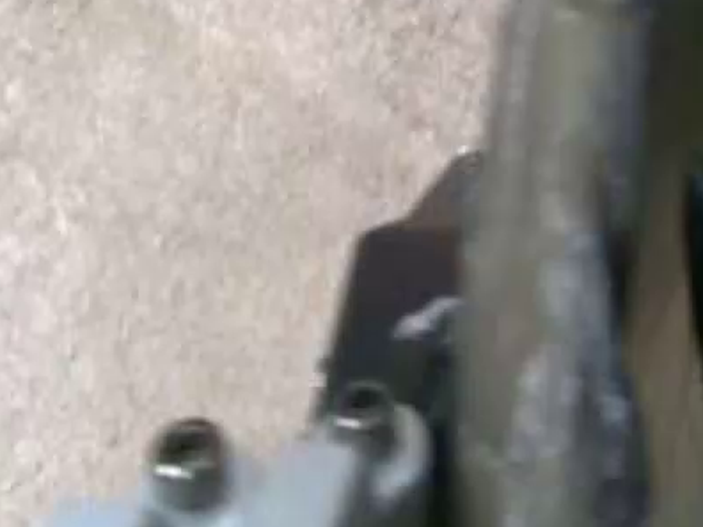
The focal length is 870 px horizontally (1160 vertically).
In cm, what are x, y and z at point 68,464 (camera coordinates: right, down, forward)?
(-9.6, 5.2, 31.9)

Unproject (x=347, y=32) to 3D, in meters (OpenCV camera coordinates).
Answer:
(0.000, -0.072, 0.364)

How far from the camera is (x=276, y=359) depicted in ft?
1.075

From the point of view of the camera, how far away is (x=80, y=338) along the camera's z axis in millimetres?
331

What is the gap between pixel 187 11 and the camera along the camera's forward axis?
1.206ft

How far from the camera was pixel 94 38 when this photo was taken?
36.4 centimetres

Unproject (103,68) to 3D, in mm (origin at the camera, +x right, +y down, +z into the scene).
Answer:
(-96, -58, 360)

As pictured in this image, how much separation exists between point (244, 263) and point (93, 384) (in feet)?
0.202

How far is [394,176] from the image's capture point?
34.7cm

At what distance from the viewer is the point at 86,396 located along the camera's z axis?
32.5cm

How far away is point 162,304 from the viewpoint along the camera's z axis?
13.19 inches

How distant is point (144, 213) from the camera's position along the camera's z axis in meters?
0.346

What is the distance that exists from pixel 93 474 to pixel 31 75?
0.403ft

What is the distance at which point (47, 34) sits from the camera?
14.31 inches
